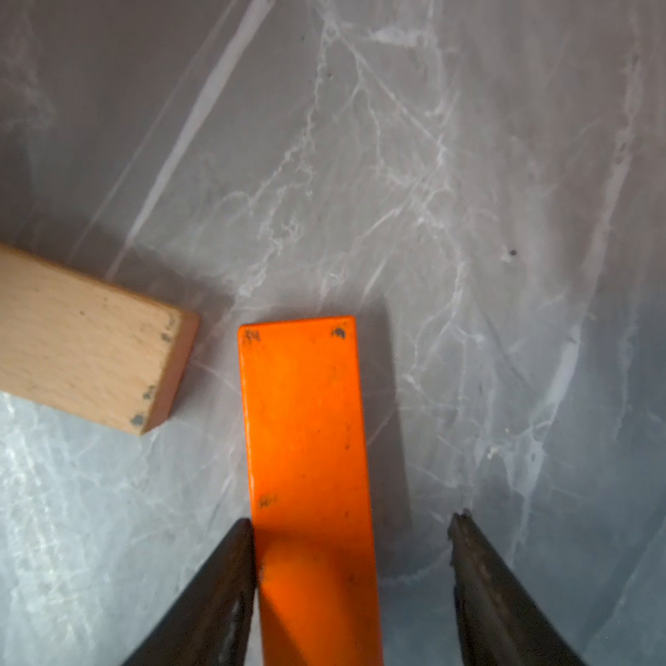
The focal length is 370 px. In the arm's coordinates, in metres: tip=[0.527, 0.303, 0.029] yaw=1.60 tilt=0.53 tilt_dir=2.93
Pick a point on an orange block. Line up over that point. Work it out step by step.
Orange block: at (307, 433)
Where the gripper would land: (357, 538)
Gap right in the image ≈ -0.013 m
Gap up in the image ≈ 0.025 m
Image right, in the arm's axes = (cos(yaw), sin(yaw)) = (cos(1.60), sin(1.60)) = (-0.029, 1.000)
Image up, in the arm's axes = (-sin(yaw), cos(yaw)) = (-1.000, -0.029)
Move = gap right × image right + gap up × image up = -0.013 × (-0.029, 1.000) + 0.025 × (-1.000, -0.029) = (-0.025, -0.014) m
Target = tip + move = (0.527, 0.303) + (-0.025, -0.014) = (0.502, 0.289) m
Distance to move = √((-0.025)² + (-0.014)²) = 0.029 m
Lined up before the move (within 0.02 m)? 0.029 ≥ 0.02, so no
